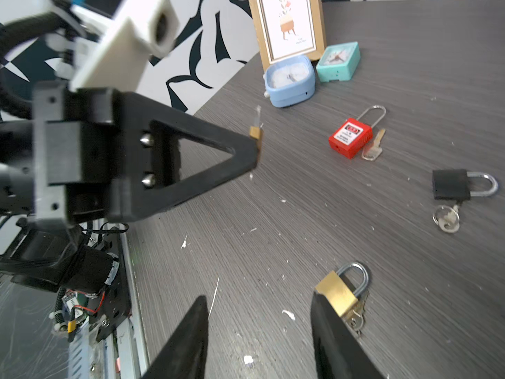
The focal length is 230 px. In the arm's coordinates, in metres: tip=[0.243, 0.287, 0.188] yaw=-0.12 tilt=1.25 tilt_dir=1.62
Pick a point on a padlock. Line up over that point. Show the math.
Padlock: pixel (348, 139)
Spot straight below the gripper: (348, 356)
Gap right in the picture: about 0.062 m
Gap up in the picture: about 0.219 m
Picture right, in the arm's axes = (cos(yaw), sin(yaw)) = (cos(-0.12), sin(-0.12)) = (0.993, -0.120)
Picture up, in the arm's axes = (-sin(yaw), cos(yaw)) = (0.120, 0.993)
Move = gap right * picture right + gap up * picture up = 0.062 * (0.993, -0.120) + 0.219 * (0.120, 0.993) = (0.088, 0.210) m
Target = tip + move = (0.243, 0.287) + (0.088, 0.210) = (0.331, 0.497) m
Distance to move = sqrt(0.088^2 + 0.210^2) = 0.228 m
Already lined up (within 0.02 m)? 0.228 >= 0.02, so no
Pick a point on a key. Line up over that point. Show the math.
Key: pixel (371, 150)
Spot straight below the gripper: (348, 356)
Gap right in the picture: about 0.085 m
Gap up in the picture: about 0.204 m
Picture right, in the arm's axes = (cos(yaw), sin(yaw)) = (cos(-0.12), sin(-0.12)) = (0.993, -0.120)
Picture up, in the arm's axes = (-sin(yaw), cos(yaw)) = (0.120, 0.993)
Move = gap right * picture right + gap up * picture up = 0.085 * (0.993, -0.120) + 0.204 * (0.120, 0.993) = (0.109, 0.192) m
Target = tip + move = (0.243, 0.287) + (0.109, 0.192) = (0.352, 0.479) m
Distance to move = sqrt(0.109^2 + 0.192^2) = 0.221 m
Already lined up (within 0.02 m)? 0.221 >= 0.02, so no
